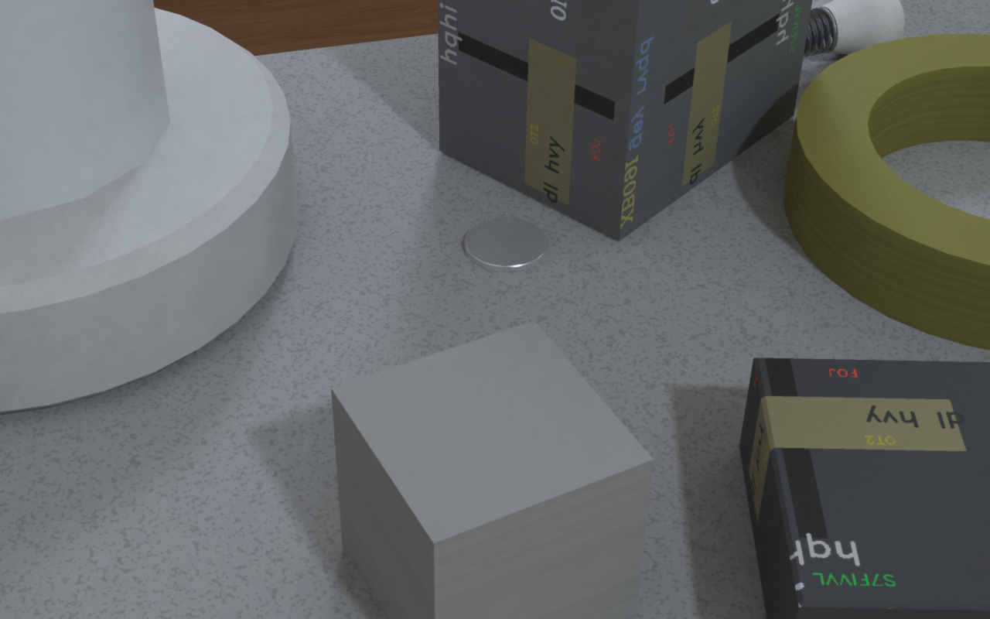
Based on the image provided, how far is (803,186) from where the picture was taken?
0.384 m

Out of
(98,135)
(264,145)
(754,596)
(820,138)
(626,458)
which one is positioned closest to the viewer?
(626,458)

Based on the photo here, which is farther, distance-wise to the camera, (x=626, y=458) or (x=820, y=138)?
(x=820, y=138)

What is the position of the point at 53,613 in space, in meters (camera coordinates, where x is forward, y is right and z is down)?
(0.294, -0.086, 0.059)

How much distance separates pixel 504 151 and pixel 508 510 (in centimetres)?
16.4

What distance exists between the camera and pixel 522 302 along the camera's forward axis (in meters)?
0.371

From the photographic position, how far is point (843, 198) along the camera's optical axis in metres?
0.365

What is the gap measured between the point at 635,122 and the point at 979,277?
89 mm

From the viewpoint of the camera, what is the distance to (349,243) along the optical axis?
38.9 cm

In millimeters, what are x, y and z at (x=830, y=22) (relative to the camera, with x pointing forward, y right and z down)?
(450, 99, -85)

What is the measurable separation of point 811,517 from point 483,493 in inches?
2.50

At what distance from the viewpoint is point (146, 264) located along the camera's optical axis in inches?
12.90

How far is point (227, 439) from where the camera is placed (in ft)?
1.090

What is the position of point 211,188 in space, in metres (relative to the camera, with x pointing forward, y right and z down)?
(0.346, -0.065, -0.028)

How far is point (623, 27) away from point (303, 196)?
0.335 feet

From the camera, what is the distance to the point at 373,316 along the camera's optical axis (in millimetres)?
366

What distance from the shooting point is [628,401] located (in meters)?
0.343

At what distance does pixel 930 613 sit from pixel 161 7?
180.3cm

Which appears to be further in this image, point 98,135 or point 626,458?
point 98,135

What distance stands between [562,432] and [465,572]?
0.031m

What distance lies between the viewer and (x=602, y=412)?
0.277 meters

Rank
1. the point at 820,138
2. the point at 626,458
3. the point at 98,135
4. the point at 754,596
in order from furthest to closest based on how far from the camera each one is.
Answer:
the point at 820,138 → the point at 98,135 → the point at 754,596 → the point at 626,458

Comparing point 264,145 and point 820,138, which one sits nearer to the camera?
point 264,145
